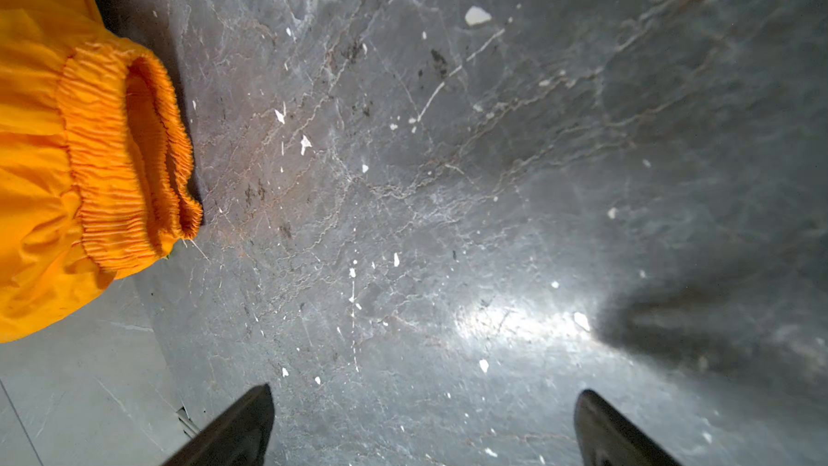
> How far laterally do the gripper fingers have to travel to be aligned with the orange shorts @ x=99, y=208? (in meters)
The lateral move that lines the hand up with the orange shorts is 0.244 meters left.
